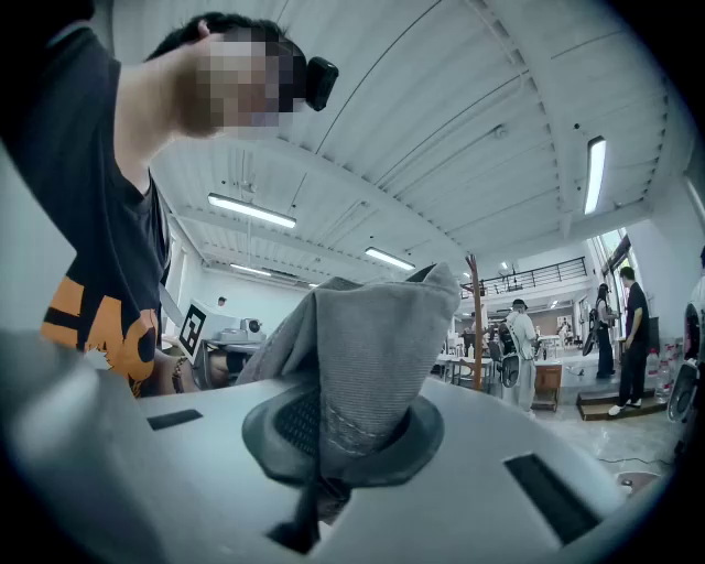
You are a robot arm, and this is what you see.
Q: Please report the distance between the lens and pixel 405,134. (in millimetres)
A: ~1169 millimetres
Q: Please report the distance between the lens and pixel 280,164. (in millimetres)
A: ~1561 millimetres
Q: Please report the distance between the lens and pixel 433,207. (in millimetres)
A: ~2035 millimetres
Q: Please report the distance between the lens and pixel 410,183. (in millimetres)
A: ~1712 millimetres
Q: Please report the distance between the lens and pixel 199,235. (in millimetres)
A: ~2955 millimetres
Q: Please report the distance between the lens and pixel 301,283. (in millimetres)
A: ~4810 millimetres
